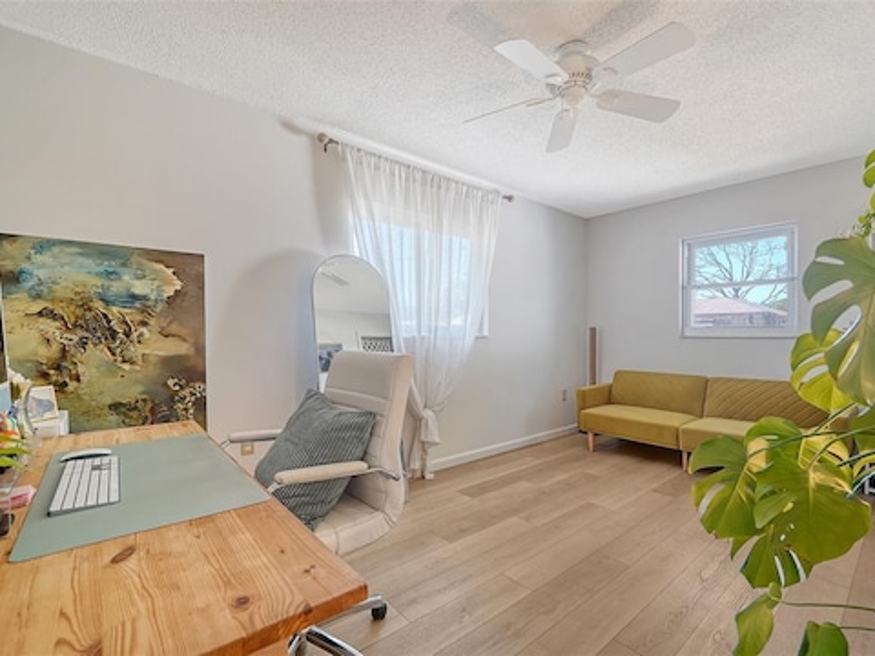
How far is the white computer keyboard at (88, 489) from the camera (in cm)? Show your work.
Edge pixels: (51, 497), (120, 497)
Physical size ≈ 17.1 cm
Size in pixels = 120 − 51 = 69 px
Focal length ≈ 430 px
Depth = focal length × physical size ÷ size in pixels = 430 × 17.1 ÷ 69 = 106.6 cm
